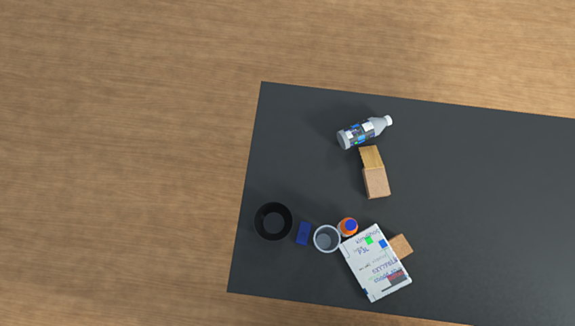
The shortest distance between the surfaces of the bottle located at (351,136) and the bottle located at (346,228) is 20.9 cm.
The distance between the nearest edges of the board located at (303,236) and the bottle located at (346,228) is 7.3 cm.
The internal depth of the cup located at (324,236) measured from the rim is 9.1 cm.
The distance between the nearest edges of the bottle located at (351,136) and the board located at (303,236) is 24.2 cm.
